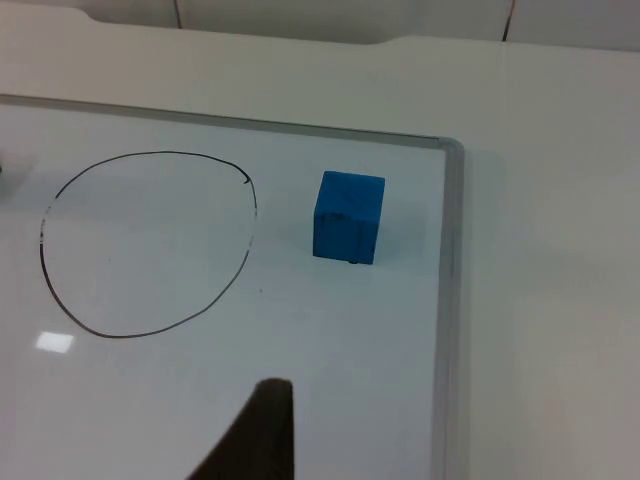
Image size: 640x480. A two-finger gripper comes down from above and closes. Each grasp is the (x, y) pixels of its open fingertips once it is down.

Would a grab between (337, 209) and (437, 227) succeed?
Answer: No

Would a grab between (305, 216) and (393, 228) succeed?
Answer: Yes

